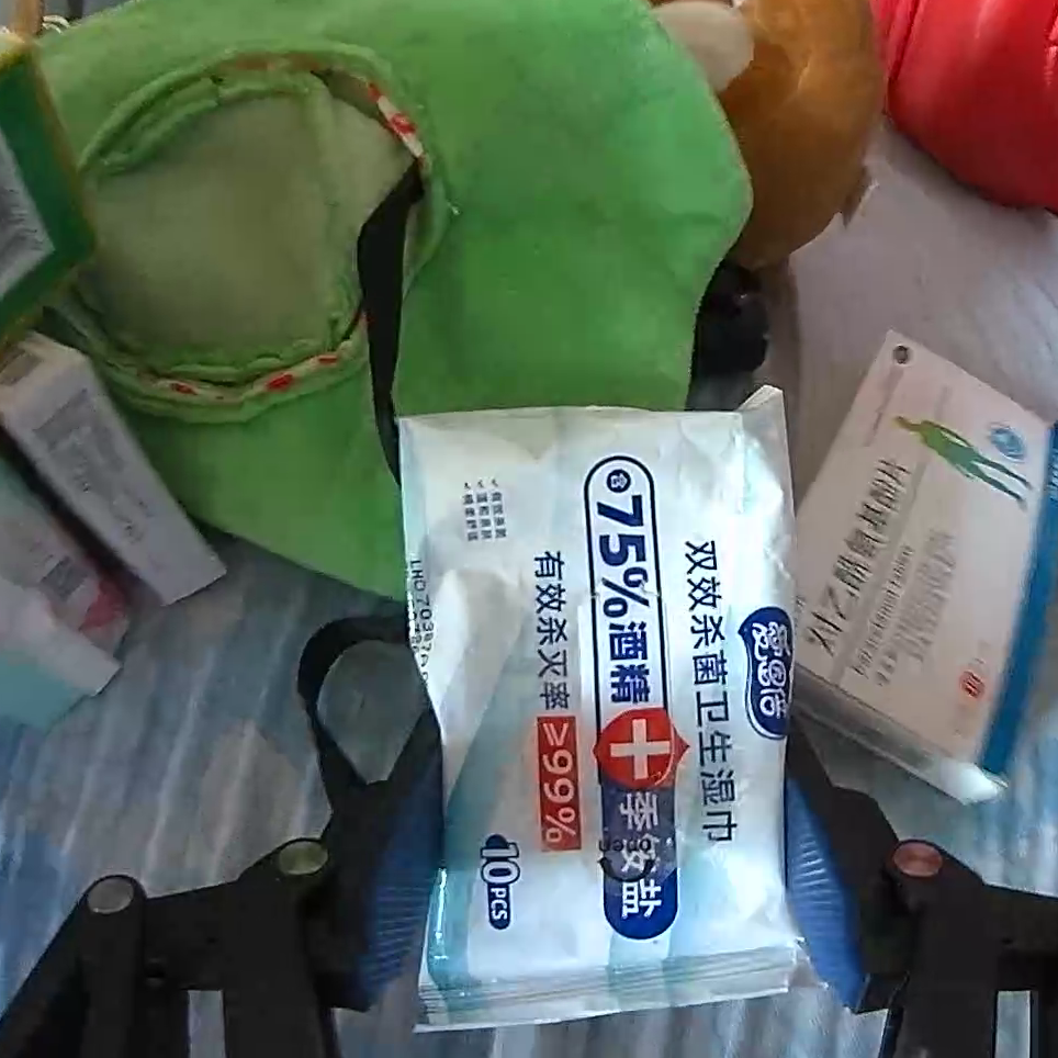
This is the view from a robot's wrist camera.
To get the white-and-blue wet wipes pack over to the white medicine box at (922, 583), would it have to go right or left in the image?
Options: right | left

right

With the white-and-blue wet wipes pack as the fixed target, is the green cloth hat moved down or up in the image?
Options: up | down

down

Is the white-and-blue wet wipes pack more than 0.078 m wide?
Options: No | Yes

No

